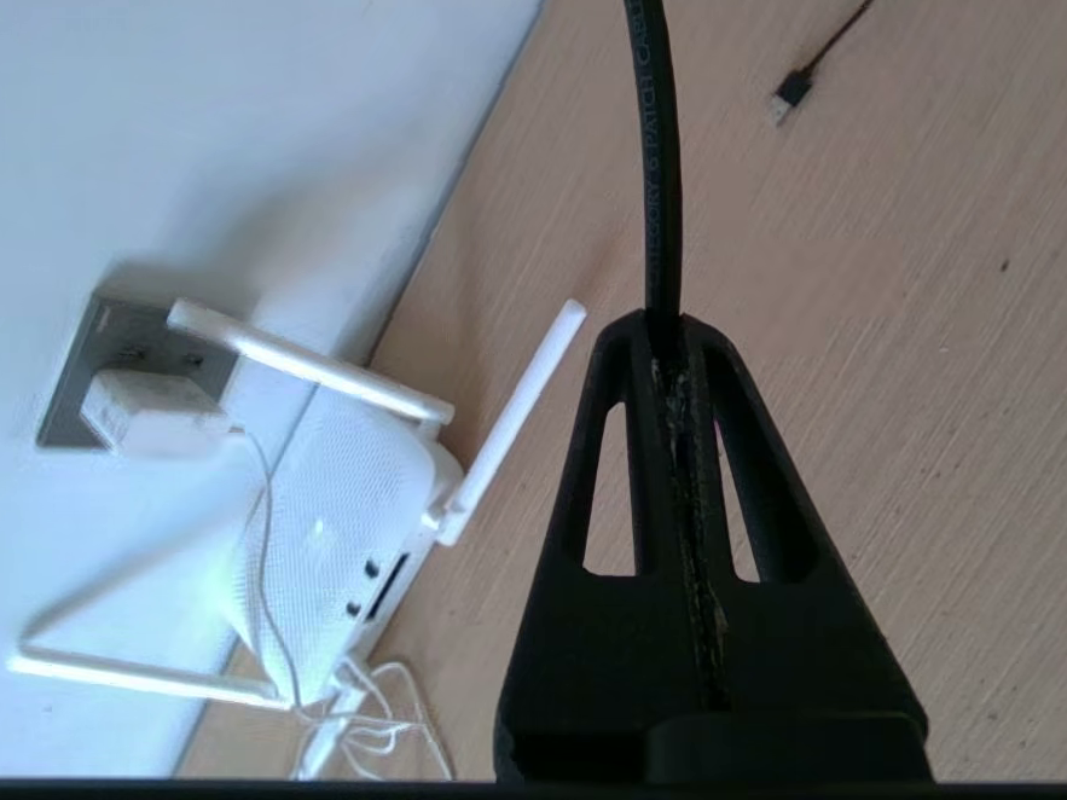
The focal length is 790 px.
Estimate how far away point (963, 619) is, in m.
0.346
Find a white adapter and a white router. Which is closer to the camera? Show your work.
White adapter: pixel (141, 415), depth ≈ 38.6 cm
White router: pixel (328, 534), depth ≈ 48.2 cm
Comparison: 38.6 < 48.2
Answer: white adapter
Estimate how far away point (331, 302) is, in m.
0.494
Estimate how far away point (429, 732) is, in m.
0.472
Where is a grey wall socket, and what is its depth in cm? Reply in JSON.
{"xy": [79, 377], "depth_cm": 39.1}
